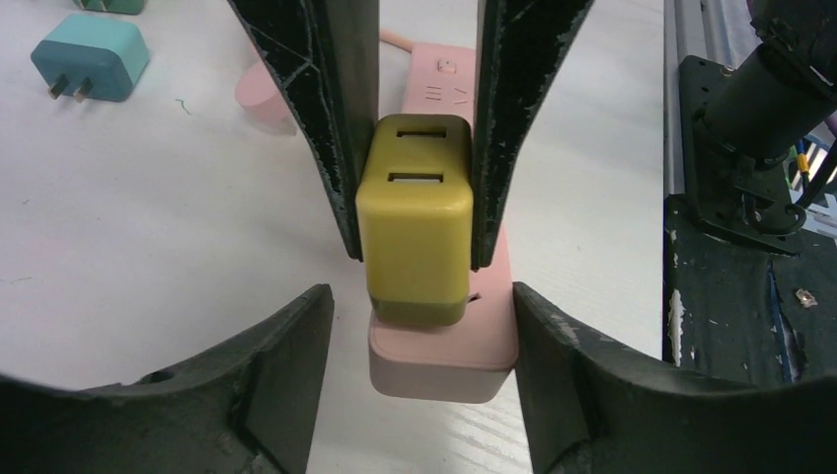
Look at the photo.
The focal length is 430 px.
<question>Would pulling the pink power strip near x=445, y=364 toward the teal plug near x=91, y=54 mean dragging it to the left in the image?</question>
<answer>yes</answer>
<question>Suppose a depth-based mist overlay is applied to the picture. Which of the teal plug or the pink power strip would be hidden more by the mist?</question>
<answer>the teal plug</answer>
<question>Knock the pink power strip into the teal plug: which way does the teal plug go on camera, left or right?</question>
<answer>left</answer>
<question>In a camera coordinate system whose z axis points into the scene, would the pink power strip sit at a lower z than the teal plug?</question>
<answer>yes</answer>
